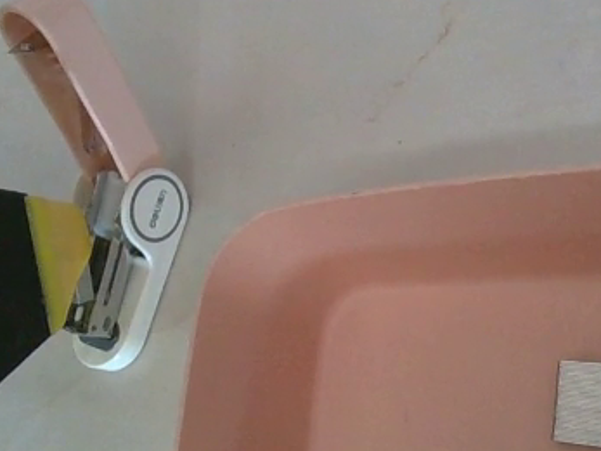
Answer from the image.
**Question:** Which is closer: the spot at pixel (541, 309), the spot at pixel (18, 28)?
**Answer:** the spot at pixel (541, 309)

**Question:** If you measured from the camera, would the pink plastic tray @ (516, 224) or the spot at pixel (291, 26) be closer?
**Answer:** the pink plastic tray @ (516, 224)

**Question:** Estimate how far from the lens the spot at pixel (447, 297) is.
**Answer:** around 16.6 cm

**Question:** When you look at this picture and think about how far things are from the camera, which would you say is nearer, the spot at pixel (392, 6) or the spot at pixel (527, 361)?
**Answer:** the spot at pixel (527, 361)

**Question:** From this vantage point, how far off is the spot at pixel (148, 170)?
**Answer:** around 21.3 cm

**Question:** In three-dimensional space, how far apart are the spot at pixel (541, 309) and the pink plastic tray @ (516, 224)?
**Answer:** around 3.0 cm

